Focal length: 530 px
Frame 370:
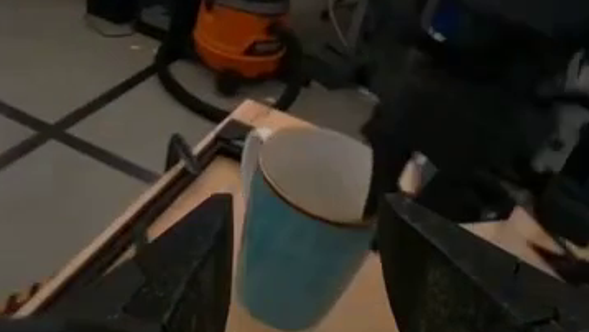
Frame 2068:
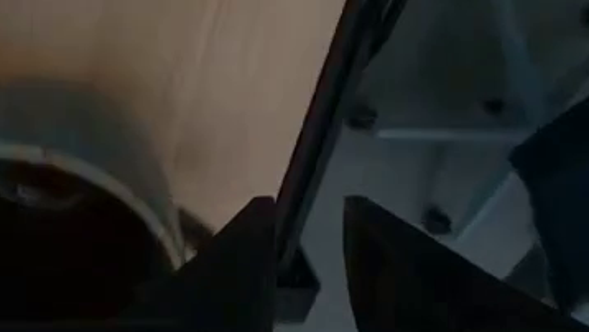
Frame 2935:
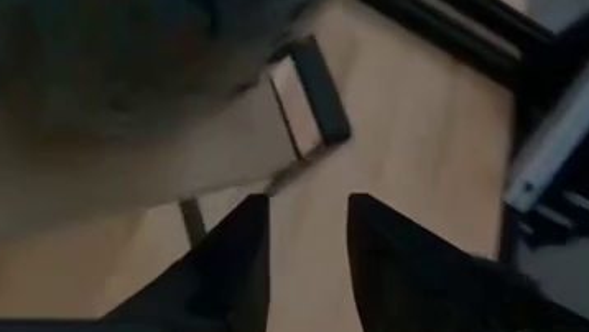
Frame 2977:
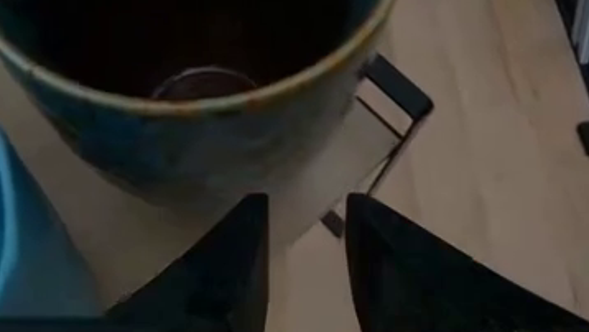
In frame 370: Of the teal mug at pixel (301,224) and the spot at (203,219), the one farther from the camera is the teal mug at pixel (301,224).
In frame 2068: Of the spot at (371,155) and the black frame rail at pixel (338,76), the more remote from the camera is the spot at (371,155).
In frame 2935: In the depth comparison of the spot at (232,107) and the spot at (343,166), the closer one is the spot at (232,107).
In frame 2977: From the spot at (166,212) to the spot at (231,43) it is 6.9 centimetres.
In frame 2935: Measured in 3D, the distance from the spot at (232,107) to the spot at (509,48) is 37.6 centimetres.
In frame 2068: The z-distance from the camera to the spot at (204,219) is 27.8 centimetres.
